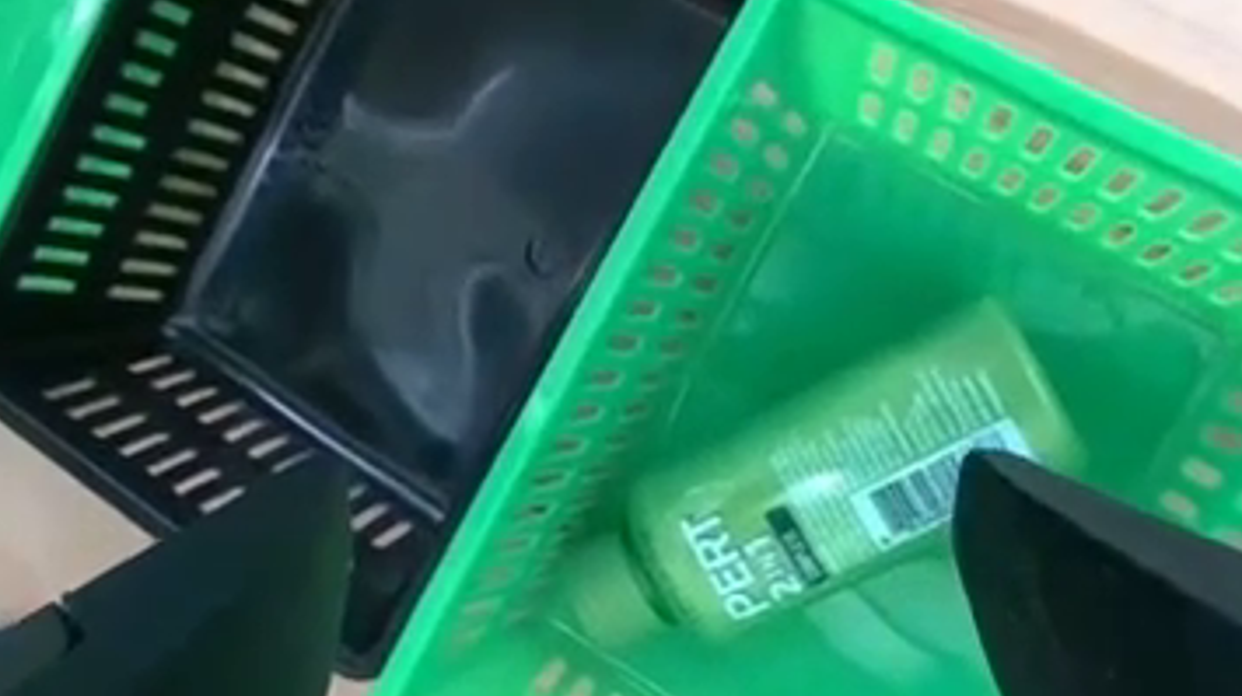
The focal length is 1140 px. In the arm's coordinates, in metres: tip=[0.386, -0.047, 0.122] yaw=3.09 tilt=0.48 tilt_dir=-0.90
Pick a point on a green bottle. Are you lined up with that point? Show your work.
Green bottle: at (841, 512)
Going straight down, the gripper lands at: (814, 424)
Offset right in the picture ≈ 0.005 m
Offset up in the picture ≈ -0.016 m
Picture right, in the arm's axes = (cos(yaw), sin(yaw)) = (cos(3.09), sin(3.09)) = (-0.999, 0.052)
Picture up, in the arm's axes = (-sin(yaw), cos(yaw)) = (-0.052, -0.999)
Move = offset right × picture right + offset up × picture up = 0.005 × (-0.999, 0.052) + (-0.016) × (-0.052, -0.999) = (-0.004, 0.016) m
Goal = tip + move = (0.386, -0.047) + (-0.004, 0.016) = (0.382, -0.031) m
Length of the move = √((-0.004)² + 0.016²) = 0.016 m
Lined up (within 0.02 m)? 0.016 < 0.02, so yes
